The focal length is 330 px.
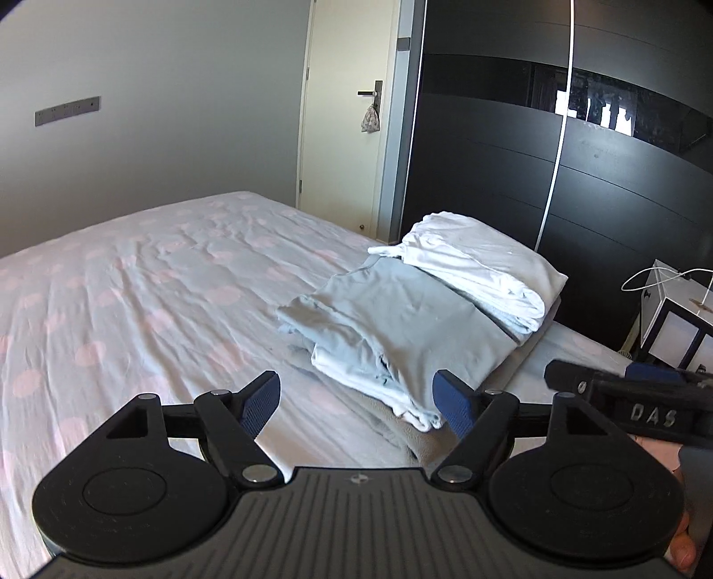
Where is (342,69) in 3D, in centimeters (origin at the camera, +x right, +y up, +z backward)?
(-9.9, 150.3, -181.5)

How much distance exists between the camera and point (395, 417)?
1.212 ft

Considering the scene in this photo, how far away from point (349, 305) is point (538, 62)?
156.0 cm

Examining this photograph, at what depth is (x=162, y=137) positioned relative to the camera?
1595 mm

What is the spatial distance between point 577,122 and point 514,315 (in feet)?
4.191

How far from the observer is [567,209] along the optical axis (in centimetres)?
128.7

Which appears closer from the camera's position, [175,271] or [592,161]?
[175,271]

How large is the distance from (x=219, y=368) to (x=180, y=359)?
0.070 metres

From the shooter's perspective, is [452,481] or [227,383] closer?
[452,481]

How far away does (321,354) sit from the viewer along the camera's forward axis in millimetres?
406

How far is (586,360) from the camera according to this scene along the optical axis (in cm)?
56.4

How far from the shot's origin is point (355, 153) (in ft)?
6.548

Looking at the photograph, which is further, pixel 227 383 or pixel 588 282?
pixel 588 282

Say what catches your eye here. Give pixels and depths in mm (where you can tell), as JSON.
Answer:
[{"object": "white door", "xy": [348, 112], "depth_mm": 1916}, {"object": "folded white garment", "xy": [481, 272], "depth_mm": 508}, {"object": "black wardrobe", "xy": [579, 156], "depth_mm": 1153}, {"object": "folded pale blue garment", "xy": [401, 330], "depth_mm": 419}, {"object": "cable", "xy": [652, 289]}]

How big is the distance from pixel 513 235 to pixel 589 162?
1.832ft

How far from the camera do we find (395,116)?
170.0 cm

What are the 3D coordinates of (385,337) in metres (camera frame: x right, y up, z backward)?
(0.033, -0.049, -0.403)

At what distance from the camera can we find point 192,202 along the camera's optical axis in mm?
1196
